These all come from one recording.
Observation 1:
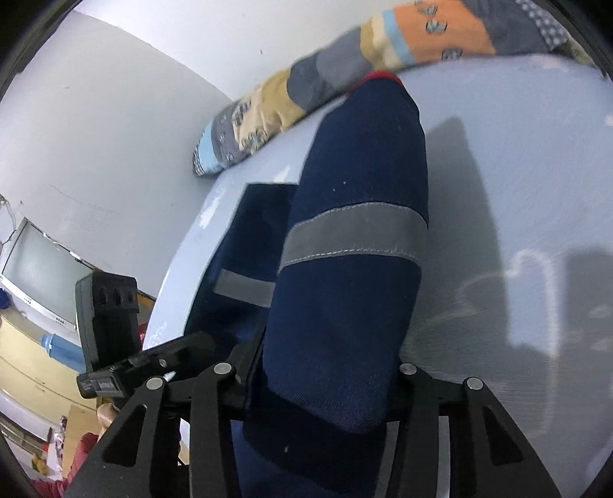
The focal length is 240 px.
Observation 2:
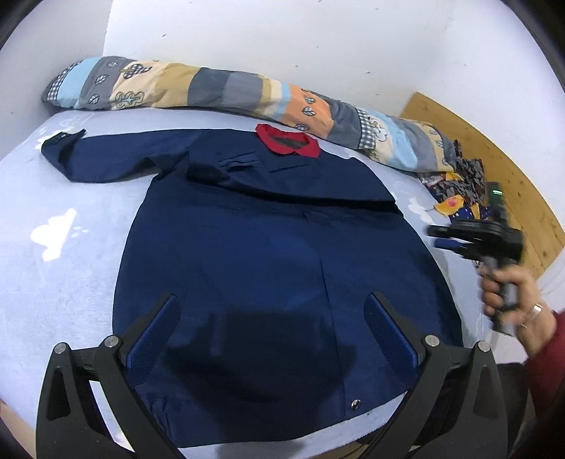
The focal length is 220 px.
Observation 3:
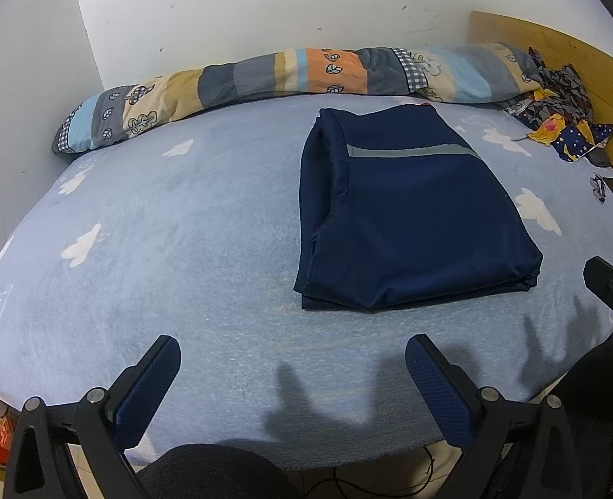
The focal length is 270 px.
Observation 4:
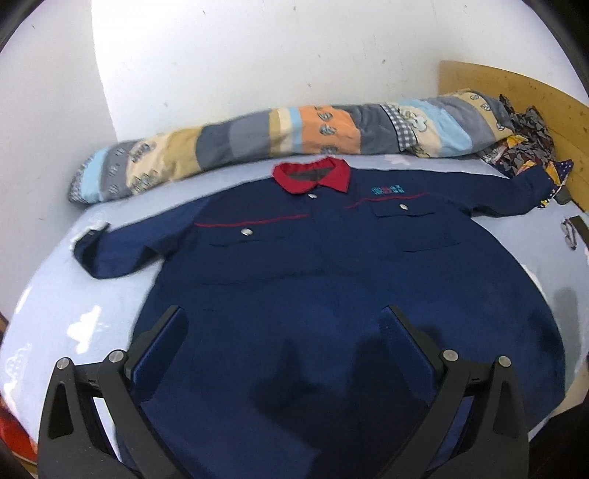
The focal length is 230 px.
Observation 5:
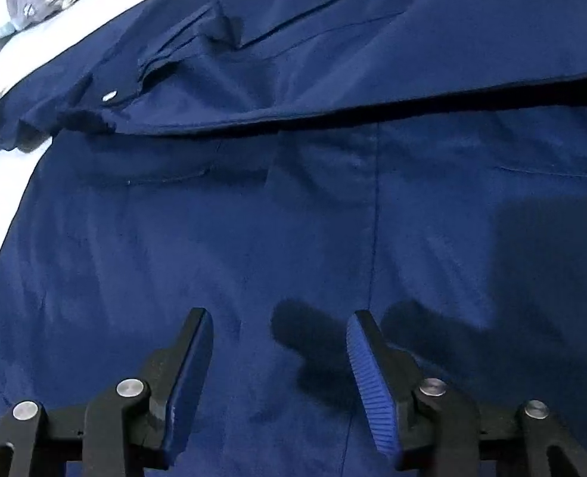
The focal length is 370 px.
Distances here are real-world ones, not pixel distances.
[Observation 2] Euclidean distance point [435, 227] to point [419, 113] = 1267 mm
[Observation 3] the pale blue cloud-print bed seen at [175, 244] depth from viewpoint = 293 mm
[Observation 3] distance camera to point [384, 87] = 637 mm
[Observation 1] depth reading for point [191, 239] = 709 mm
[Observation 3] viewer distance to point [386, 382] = 179 mm
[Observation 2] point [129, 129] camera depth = 411 mm
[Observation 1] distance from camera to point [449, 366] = 127 mm
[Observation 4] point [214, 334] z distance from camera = 216 mm
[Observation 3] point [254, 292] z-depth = 241 mm
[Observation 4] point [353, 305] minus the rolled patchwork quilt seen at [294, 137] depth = -355 mm
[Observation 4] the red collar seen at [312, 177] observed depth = 477 mm
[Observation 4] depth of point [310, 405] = 152 mm
